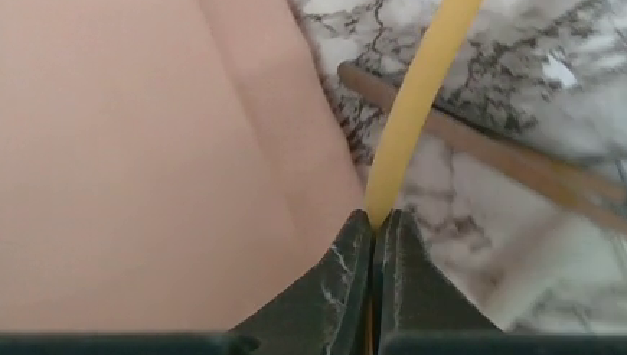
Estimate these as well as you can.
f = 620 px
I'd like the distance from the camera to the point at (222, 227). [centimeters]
15 centimeters

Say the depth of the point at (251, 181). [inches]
6 inches

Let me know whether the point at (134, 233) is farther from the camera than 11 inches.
nope

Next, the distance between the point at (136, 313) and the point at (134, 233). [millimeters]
15 millimeters

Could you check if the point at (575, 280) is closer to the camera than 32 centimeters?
yep

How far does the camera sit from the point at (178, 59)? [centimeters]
14 centimeters

